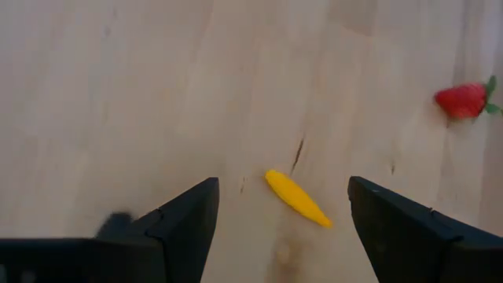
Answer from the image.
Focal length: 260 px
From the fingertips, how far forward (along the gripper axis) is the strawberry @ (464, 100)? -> 13.6 cm
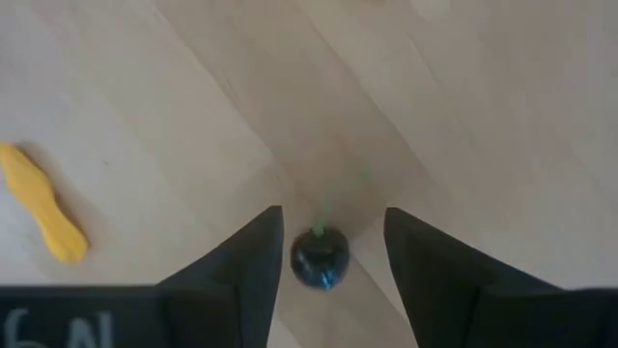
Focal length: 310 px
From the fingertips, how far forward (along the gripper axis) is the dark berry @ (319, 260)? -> 0.6 cm
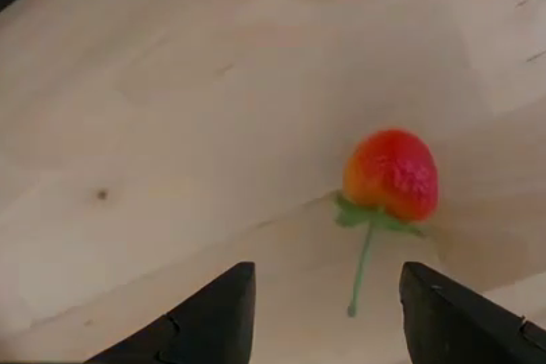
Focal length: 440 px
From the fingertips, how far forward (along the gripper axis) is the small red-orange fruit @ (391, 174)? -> 1.8 cm
